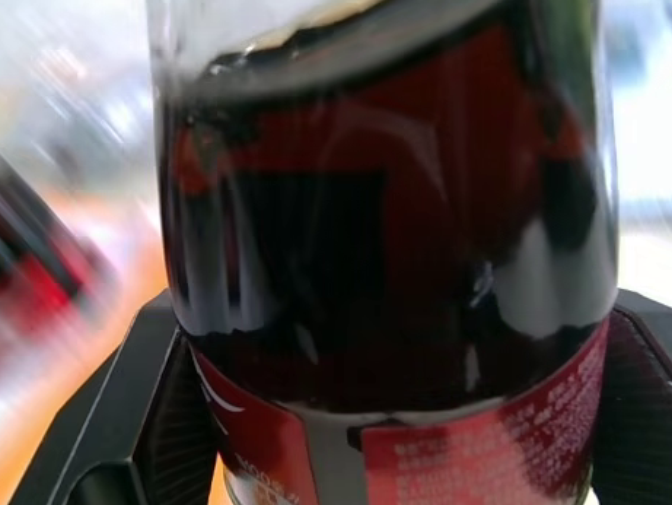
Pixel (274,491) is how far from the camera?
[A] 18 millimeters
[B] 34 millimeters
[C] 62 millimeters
[C] 62 millimeters
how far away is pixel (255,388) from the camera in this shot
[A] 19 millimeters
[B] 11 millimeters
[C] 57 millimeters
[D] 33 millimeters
[C] 57 millimeters
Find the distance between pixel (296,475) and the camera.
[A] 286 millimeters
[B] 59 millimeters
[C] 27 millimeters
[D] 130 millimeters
[B] 59 millimeters
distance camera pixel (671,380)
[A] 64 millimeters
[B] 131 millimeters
[A] 64 millimeters
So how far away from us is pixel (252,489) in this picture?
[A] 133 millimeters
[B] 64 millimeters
[B] 64 millimeters
